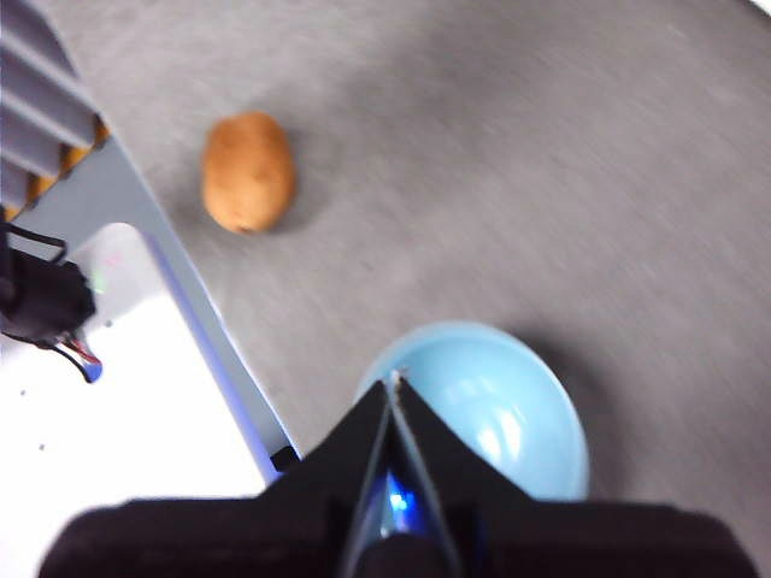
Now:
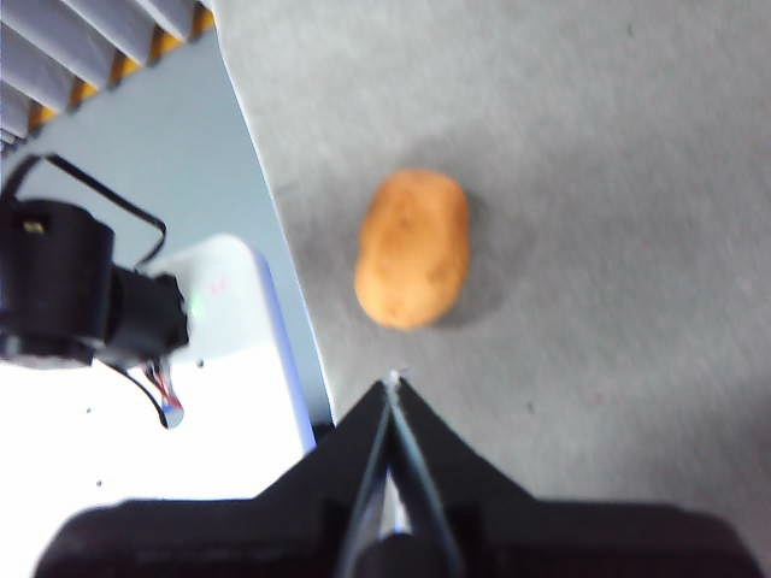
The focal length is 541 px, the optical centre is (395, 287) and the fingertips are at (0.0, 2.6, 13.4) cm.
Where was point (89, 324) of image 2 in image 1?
out of view
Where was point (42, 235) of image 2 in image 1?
out of view
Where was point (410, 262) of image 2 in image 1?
[238, 169]
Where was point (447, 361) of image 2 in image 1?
[300, 254]
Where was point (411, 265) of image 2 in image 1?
[240, 172]
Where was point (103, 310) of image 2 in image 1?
[5, 285]
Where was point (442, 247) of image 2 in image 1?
[261, 154]
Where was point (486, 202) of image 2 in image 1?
[303, 132]
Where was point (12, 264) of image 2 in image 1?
out of view
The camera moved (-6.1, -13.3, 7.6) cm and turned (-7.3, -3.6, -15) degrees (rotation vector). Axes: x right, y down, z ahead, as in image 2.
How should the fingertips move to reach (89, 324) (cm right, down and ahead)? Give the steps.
In image 1: out of view, so can't triangulate
Depth ≈ 27.4 cm
Right of the camera ≈ -15.3 cm
Down from the camera ≈ 1.9 cm
Offset = (right, down, depth) − fingertips = (-15.3, 1.9, 27.4) − (0.0, 2.6, 13.4) = (-15.3, -0.7, 14.0) cm
Is that point where the fingertips would close? no
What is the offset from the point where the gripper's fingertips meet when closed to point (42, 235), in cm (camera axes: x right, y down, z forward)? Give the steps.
In image 1: out of view, so can't triangulate
Depth ≈ 26.5 cm
Right of the camera ≈ -17.1 cm
Down from the camera ≈ -2.5 cm
Offset = (right, down, depth) − fingertips = (-17.1, -2.5, 26.5) − (0.0, 2.6, 13.4) = (-17.1, -5.1, 13.1) cm
Is that point where the fingertips would close? no
